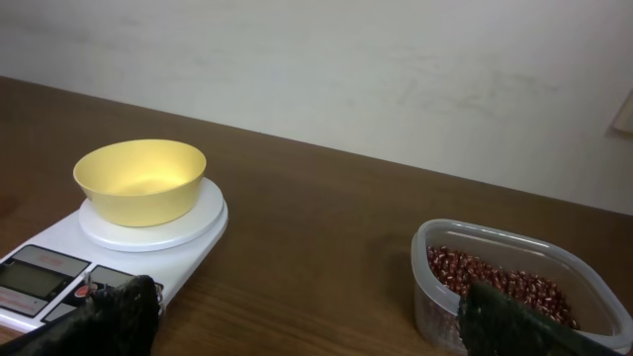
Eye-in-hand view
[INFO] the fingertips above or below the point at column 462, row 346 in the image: above
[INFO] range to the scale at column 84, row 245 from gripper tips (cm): 29.8
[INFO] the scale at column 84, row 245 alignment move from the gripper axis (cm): left by 21.7 and down by 11.1
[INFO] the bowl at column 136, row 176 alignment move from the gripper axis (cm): left by 20.5 and down by 8.0
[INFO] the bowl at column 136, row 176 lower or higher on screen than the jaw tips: higher
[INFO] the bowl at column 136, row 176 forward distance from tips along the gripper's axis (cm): 26.1
